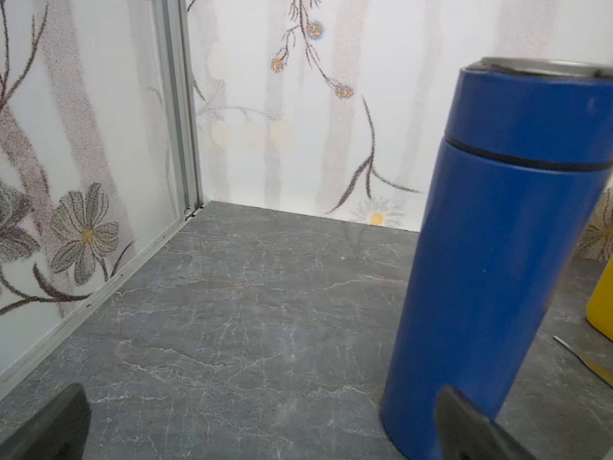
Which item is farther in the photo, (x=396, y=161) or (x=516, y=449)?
(x=396, y=161)

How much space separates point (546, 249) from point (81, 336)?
32.9cm

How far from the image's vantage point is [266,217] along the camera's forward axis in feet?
1.57

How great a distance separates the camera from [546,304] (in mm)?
169

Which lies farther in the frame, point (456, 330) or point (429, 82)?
point (429, 82)

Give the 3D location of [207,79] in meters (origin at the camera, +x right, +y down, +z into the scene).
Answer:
(-0.147, -0.209, 0.466)

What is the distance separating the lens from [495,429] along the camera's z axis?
8.0 centimetres

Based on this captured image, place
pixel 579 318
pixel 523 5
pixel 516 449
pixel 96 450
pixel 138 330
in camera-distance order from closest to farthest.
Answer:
1. pixel 516 449
2. pixel 96 450
3. pixel 138 330
4. pixel 579 318
5. pixel 523 5

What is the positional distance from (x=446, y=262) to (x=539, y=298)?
0.132 ft

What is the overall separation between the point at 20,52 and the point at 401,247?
44.4 cm

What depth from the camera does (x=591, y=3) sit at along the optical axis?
1.240ft

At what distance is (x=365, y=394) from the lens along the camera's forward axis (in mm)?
258

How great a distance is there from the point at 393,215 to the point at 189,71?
361mm

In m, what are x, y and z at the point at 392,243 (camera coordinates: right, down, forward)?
(0.107, 0.015, 0.441)

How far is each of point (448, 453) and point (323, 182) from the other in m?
0.43

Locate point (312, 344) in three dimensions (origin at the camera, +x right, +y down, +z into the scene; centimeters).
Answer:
(0.4, 9.2, 29.1)

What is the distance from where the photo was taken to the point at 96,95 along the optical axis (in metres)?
0.34

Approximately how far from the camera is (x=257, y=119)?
481mm

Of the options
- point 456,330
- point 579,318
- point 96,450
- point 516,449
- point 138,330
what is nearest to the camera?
point 516,449

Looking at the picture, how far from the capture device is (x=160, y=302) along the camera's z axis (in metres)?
0.31

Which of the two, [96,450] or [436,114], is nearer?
[96,450]

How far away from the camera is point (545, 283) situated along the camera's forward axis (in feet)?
0.52

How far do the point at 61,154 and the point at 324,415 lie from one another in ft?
1.11
